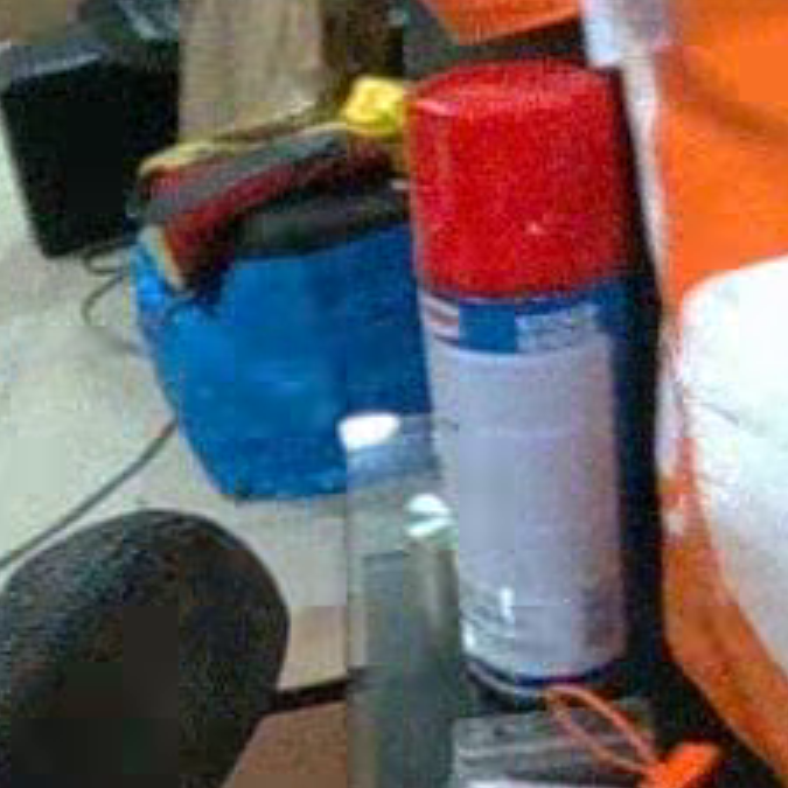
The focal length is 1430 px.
(1) Hey, how wide's the red-capped spray can (cm)? Round it. Answer in a sentence.
Solution: I'd put it at 5 centimetres.
(2) Whats the length of the red-capped spray can
(in cm) Round it. Tell me briefly.
Solution: Roughly 19 centimetres.
